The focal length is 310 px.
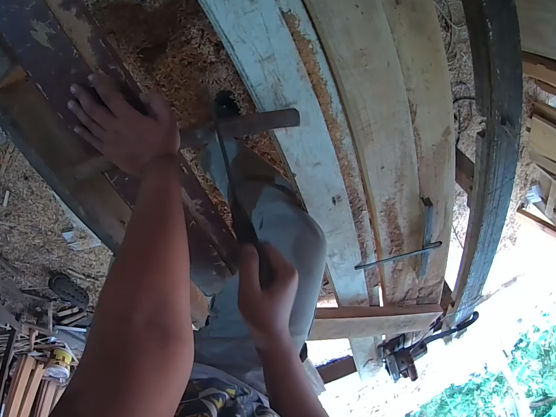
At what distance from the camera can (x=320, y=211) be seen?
0.623 meters

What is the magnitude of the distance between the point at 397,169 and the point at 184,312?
20.21 inches

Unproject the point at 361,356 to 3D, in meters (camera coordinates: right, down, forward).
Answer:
(0.373, 0.599, 1.145)

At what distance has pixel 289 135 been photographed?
510mm

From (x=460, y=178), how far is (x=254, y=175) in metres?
0.630

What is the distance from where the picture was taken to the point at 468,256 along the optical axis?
90.0cm

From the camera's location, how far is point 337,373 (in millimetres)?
1302

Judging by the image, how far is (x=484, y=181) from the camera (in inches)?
27.39

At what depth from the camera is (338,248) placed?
0.699m

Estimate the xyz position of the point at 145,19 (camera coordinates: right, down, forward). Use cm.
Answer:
(-33.2, -53.6, 67.6)

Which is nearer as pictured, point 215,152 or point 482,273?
point 215,152

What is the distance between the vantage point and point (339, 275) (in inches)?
30.07

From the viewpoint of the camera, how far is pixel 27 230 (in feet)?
3.552

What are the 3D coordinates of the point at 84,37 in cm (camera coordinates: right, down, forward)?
(-25.1, -24.9, 31.5)

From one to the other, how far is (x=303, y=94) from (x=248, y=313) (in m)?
0.337

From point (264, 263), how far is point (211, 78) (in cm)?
67.1

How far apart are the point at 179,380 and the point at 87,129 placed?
366 millimetres

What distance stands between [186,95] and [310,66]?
1.805 ft

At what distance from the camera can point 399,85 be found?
1.620ft
